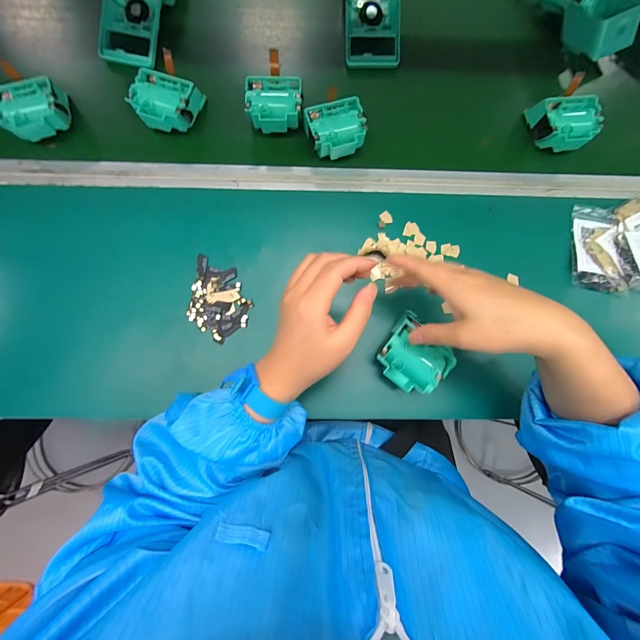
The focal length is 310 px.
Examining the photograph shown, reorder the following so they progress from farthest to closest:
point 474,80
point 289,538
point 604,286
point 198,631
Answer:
point 474,80, point 604,286, point 289,538, point 198,631

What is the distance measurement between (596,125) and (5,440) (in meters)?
1.01

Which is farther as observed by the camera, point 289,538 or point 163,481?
point 163,481

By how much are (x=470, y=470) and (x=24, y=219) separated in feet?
4.16

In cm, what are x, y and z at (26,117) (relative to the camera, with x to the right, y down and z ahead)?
(-39.0, -26.9, 40.7)

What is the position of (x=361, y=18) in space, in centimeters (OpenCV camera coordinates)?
(6.2, -45.5, 46.1)

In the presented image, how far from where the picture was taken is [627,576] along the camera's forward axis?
22.3cm

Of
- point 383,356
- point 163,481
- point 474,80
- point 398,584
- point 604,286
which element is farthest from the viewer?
point 474,80

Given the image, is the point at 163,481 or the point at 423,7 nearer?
the point at 163,481

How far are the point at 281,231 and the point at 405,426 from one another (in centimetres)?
34.2

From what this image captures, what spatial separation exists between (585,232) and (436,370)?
300 mm

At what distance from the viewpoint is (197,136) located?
44.6 centimetres

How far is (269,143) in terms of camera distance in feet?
1.47

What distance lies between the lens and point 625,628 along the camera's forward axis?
0.672ft

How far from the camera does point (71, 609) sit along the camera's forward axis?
183 millimetres

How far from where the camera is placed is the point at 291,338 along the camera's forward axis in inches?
10.37

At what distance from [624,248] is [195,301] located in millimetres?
566

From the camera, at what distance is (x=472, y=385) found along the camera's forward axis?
1.393 feet

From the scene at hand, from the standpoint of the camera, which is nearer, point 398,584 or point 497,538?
point 398,584

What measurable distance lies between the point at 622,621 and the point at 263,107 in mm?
602

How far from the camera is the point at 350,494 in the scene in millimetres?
251

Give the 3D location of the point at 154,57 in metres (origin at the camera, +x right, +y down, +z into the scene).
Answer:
(-0.243, -0.387, 0.451)

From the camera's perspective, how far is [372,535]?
216 millimetres
